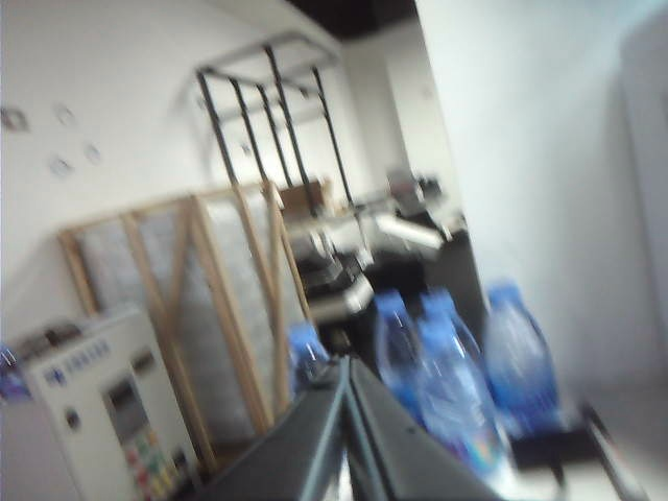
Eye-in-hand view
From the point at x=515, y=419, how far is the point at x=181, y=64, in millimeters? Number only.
3167

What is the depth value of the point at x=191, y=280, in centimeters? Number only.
180.6

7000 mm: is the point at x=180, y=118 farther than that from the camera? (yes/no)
no

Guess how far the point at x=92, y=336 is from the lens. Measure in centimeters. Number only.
152.8

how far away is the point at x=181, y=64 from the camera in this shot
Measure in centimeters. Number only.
307.2

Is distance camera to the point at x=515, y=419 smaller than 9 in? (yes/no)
no

